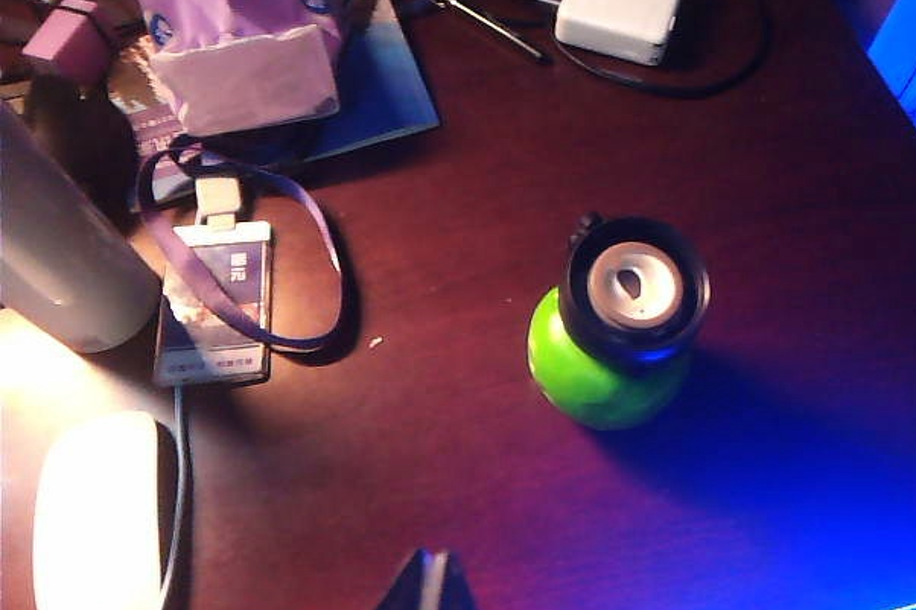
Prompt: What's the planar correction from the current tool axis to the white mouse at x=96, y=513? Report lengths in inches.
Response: Move the gripper 7.6 in left and 7.3 in down.

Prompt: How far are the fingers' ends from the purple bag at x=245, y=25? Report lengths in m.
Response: Distance is 0.379 m.

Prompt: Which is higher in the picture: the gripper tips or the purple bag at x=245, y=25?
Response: In the picture, the purple bag at x=245, y=25 appears higher than the gripper tips.

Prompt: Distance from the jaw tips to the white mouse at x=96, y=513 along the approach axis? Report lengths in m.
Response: Still 0.180 m.

